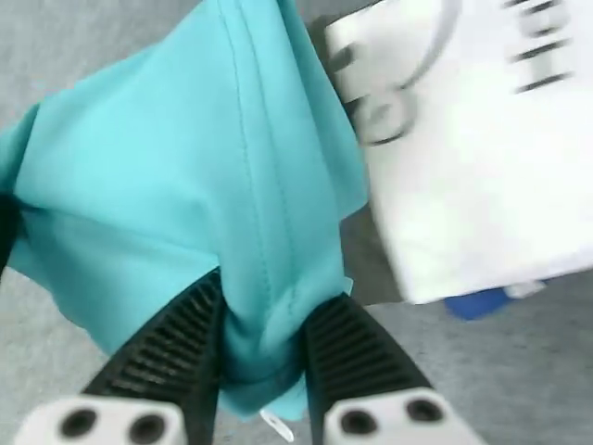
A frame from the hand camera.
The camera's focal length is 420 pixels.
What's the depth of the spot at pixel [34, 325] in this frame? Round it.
0.30 metres
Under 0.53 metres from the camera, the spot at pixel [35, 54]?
yep
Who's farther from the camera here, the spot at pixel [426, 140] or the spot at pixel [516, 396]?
the spot at pixel [516, 396]
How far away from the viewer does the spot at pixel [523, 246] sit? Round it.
0.18 metres
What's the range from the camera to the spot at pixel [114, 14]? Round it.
0.25 metres
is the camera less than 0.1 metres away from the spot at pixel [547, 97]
nope
